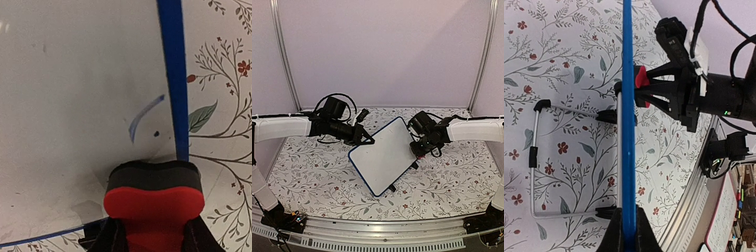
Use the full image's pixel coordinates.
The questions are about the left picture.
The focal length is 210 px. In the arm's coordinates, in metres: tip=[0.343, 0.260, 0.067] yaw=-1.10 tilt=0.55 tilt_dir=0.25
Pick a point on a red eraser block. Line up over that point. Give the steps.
Red eraser block: at (154, 199)
Going straight down, the gripper lands at: (154, 210)
Offset right in the picture ≈ -0.004 m
Offset up in the picture ≈ 0.017 m
Picture right, in the arm's axes = (cos(yaw), sin(yaw)) = (cos(-1.10), sin(-1.10)) = (0.454, -0.891)
Picture up, in the arm's axes = (-sin(yaw), cos(yaw)) = (0.891, 0.454)
Move = offset right × picture right + offset up × picture up = -0.004 × (0.454, -0.891) + 0.017 × (0.891, 0.454) = (0.013, 0.011) m
Target = tip + move = (0.343, 0.260) + (0.013, 0.011) = (0.356, 0.271) m
Distance to move = √(0.013² + 0.011²) = 0.017 m
Lined up before the move (within 0.02 m)? 0.017 < 0.02, so yes
